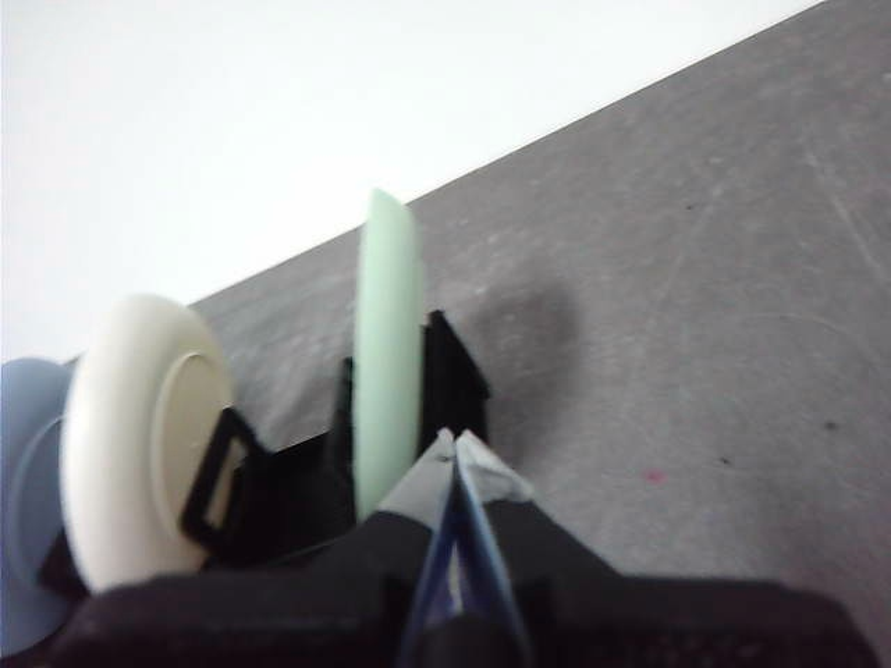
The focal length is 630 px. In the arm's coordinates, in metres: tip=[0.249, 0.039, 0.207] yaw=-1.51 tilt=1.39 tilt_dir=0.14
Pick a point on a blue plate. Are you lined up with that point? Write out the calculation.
Blue plate: pixel (35, 383)
Going straight down, the gripper lands: below the image
Offset right in the image: about -0.323 m
Offset up in the image: about 0.238 m
Image right, in the arm's axes = (cos(yaw), sin(yaw)) = (cos(-1.51), sin(-1.51)) = (0.061, -0.998)
Image up, in the arm's axes = (-sin(yaw), cos(yaw)) = (0.998, 0.061)
Move = offset right * image right + offset up * image up = -0.323 * (0.061, -0.998) + 0.238 * (0.998, 0.061) = (0.218, 0.337) m
Goal = tip + move = (0.249, 0.039) + (0.218, 0.337) = (0.467, 0.376) m
Distance to move = sqrt(0.218^2 + 0.337^2) = 0.401 m
Lined up (within 0.02 m)? 0.401 >= 0.02, so no
